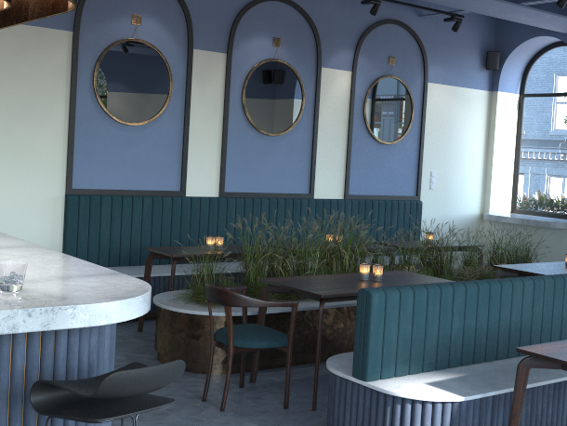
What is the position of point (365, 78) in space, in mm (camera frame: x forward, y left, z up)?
(9959, -998, 1631)

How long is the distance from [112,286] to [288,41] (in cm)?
640

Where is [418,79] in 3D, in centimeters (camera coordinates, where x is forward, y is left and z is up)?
(1050, -173, 171)

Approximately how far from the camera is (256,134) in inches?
357

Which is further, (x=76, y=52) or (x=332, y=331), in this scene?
(x=76, y=52)

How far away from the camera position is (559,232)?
10.5 m

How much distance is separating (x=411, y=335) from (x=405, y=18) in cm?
647

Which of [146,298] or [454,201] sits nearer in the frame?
[146,298]

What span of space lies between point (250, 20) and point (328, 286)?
13.6 feet

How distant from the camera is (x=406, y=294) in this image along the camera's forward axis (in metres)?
4.61

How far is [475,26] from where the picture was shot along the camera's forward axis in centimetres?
1107

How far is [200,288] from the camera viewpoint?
649 centimetres

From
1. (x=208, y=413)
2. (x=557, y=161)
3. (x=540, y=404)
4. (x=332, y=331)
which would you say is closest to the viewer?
(x=540, y=404)

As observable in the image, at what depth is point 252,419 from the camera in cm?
516

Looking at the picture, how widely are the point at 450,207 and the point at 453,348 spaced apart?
6.39 m

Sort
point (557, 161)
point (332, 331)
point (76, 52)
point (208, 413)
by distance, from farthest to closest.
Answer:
point (557, 161), point (76, 52), point (332, 331), point (208, 413)

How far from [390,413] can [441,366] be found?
588 millimetres

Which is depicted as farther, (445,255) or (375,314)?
(445,255)

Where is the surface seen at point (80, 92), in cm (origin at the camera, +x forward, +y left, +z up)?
(781, 193, 114)

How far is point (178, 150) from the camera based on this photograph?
27.9 feet

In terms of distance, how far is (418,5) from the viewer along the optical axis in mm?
10386

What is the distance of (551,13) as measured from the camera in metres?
9.54

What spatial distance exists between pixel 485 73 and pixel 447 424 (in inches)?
308
